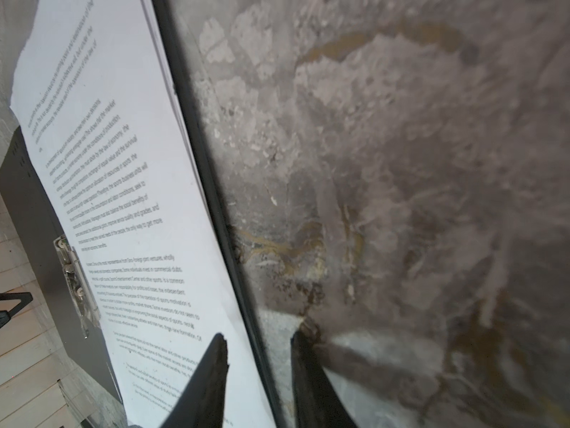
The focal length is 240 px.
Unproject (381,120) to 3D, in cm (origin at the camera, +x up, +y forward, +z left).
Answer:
(2.2, 6.3, -2.4)

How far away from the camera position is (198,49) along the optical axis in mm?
82

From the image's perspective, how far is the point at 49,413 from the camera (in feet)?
1.975

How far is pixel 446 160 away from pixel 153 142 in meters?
0.107

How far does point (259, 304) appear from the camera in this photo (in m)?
0.104

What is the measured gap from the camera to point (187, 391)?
6.4cm

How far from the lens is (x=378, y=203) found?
0.227 feet

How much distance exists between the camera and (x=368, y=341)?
0.083 meters

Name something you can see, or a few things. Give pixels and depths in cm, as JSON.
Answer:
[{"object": "papers", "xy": [109, 186], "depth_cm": 13.0}]

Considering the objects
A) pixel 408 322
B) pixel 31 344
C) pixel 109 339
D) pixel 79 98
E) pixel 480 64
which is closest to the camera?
pixel 480 64

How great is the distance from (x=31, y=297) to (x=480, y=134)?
1.969 ft

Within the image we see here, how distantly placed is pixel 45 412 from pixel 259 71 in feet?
3.293

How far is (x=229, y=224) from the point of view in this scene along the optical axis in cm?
9.9

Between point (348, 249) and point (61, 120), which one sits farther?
point (61, 120)

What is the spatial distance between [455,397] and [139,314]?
0.175 metres

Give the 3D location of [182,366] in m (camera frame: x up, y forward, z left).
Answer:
(-0.091, 0.147, 0.066)

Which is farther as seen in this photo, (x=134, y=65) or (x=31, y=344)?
(x=31, y=344)

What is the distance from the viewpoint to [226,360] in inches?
3.40
